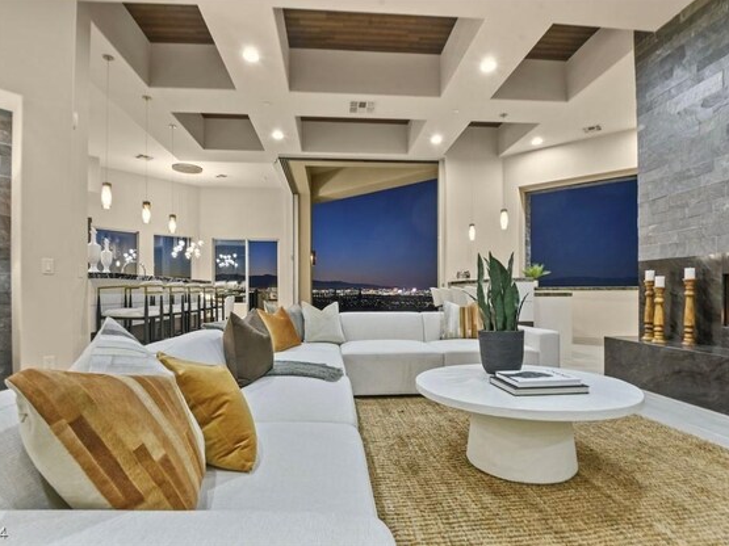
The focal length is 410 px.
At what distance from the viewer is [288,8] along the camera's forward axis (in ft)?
11.5

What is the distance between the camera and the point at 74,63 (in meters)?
3.00

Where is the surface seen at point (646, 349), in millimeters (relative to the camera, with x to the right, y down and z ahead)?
(2425, 661, 3582)

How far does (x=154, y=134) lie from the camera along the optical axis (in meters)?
5.73

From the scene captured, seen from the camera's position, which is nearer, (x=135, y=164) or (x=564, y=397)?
(x=564, y=397)

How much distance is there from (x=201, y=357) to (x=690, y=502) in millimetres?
2200

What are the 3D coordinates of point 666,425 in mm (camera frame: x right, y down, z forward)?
(1933, 981, 2675)

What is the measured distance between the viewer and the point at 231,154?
660 centimetres

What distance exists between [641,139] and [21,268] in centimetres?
538

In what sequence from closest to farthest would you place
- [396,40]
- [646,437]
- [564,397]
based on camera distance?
[564,397] < [646,437] < [396,40]

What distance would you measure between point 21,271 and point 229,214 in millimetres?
6871

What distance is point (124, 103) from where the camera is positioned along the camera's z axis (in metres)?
4.72

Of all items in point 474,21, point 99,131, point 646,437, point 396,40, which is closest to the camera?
point 646,437

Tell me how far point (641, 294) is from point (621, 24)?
2430 millimetres

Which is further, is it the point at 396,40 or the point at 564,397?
the point at 396,40

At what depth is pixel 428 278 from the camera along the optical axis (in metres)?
8.74

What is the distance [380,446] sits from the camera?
231 cm

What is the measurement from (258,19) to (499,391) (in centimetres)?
331

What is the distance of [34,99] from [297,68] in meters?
2.45

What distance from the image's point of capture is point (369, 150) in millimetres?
6453

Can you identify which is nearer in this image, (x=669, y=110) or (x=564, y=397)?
(x=564, y=397)

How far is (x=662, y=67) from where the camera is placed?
370 cm

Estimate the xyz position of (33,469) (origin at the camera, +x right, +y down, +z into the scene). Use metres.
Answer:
(-0.62, 0.37, 0.75)
